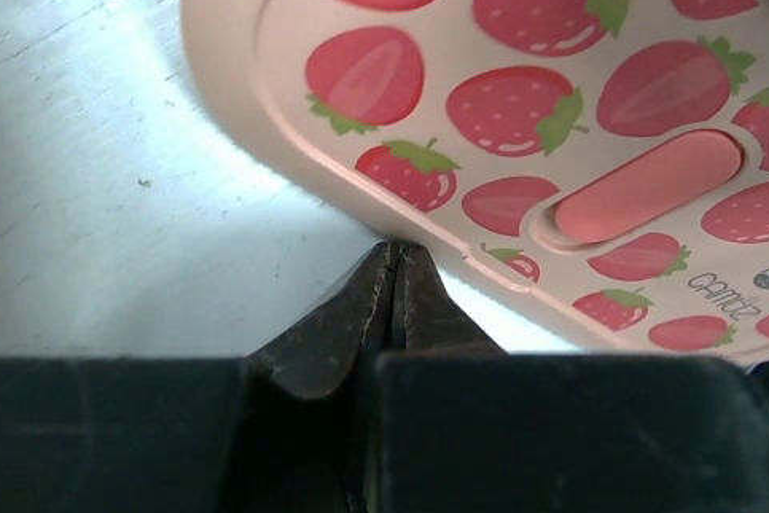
- fingertip-to-pink lid at pixel (562, 40) distance: 6.9 centimeters
